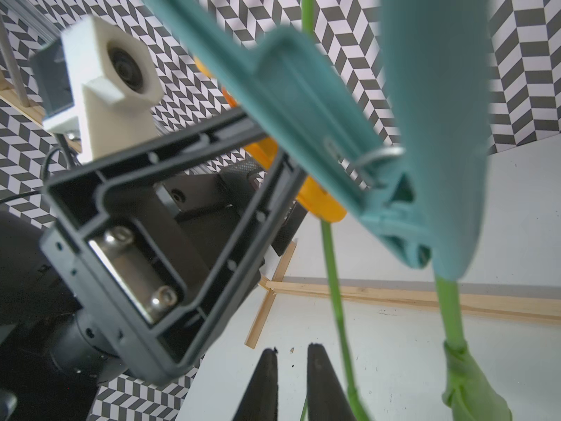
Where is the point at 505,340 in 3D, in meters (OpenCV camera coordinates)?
(0.253, 0.137, 0.263)

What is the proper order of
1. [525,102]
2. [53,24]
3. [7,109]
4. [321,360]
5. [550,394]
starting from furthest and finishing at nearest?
[53,24] > [7,109] > [525,102] > [550,394] > [321,360]

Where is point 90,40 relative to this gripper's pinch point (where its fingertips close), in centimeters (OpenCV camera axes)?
(-8.0, -12.1, 0.8)

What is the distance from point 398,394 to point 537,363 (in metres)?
0.147

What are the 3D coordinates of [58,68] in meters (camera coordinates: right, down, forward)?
(-0.096, -0.057, 0.103)

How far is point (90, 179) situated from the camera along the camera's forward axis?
69 mm

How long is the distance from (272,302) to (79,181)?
0.542 m

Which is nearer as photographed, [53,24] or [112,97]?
[112,97]

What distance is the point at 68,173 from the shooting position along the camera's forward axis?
0.067 meters

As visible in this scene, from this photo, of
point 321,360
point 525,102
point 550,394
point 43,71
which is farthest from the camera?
point 525,102

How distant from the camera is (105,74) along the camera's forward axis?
100 mm

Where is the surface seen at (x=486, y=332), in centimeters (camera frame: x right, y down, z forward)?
(24.4, 13.5, 27.7)

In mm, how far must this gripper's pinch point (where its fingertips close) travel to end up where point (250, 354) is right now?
489

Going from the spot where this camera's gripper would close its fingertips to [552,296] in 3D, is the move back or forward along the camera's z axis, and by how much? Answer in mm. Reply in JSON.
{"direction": "forward", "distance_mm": 167}

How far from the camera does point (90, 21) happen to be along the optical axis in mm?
102

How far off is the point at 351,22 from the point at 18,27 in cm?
76.2

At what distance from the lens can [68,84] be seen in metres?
0.102

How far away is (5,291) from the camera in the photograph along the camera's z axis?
4.37 inches

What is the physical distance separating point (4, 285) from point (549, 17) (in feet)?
1.791

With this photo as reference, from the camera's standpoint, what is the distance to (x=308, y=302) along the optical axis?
1.589 feet

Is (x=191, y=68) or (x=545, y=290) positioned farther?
(x=191, y=68)

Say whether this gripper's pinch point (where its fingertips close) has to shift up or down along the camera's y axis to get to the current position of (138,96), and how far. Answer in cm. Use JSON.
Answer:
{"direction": "up", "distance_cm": 10.4}

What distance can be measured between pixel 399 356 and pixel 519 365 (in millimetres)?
122

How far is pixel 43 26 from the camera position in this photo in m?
0.563

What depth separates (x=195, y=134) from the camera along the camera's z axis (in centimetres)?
6.6

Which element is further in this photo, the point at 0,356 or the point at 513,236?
the point at 513,236

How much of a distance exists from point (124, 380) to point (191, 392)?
0.168m
